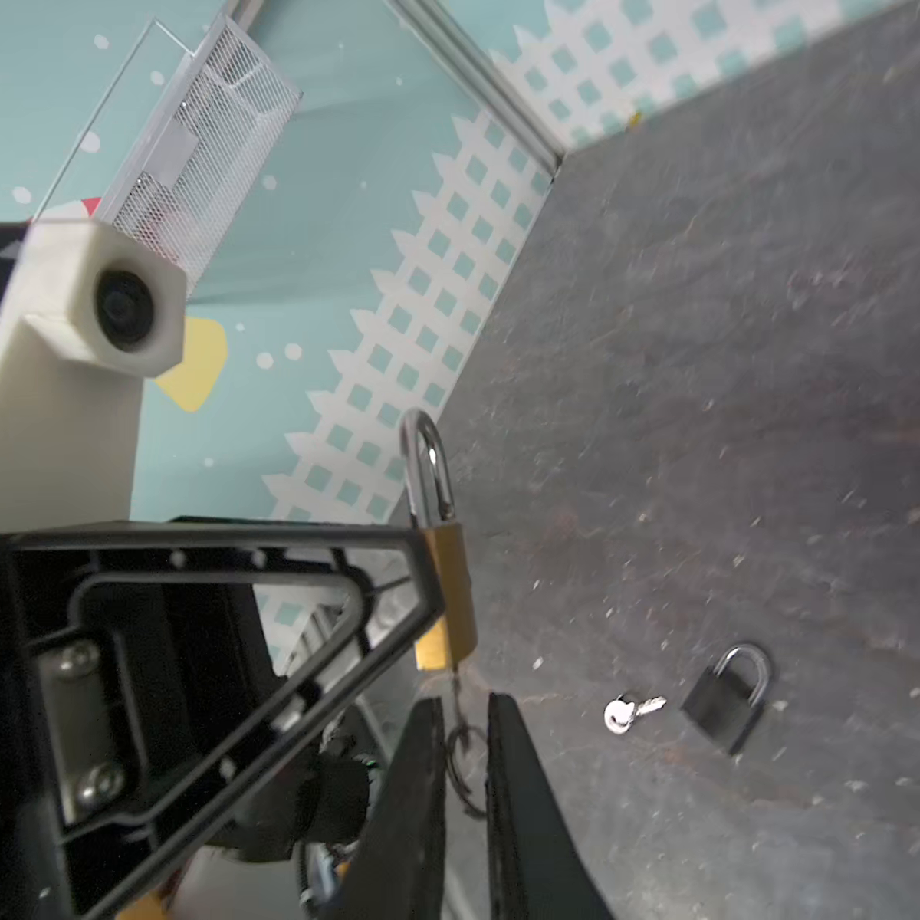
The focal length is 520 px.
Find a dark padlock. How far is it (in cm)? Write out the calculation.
Location: (722, 707)
Edges: (706, 734), (762, 649)
Span in pixels = √((762 − 706)² + (734 − 649)²) = 102 px
True span ≈ 5.3 cm
Depth = focal length × true span ÷ span in pixels = 520 × 5.3 ÷ 102 = 27.0 cm
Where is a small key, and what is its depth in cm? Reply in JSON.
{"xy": [625, 707], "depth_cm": 32.7}
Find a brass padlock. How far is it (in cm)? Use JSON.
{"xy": [451, 640], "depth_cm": 9.8}
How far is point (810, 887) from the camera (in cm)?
22.9
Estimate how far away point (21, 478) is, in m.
0.120
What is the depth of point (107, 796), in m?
0.092
